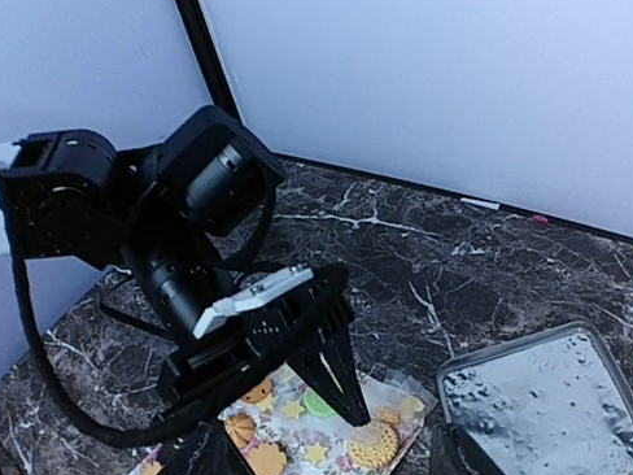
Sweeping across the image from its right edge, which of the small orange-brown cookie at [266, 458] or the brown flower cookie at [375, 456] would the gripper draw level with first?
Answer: The brown flower cookie
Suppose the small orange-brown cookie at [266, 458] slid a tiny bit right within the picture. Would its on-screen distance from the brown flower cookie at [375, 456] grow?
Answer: No
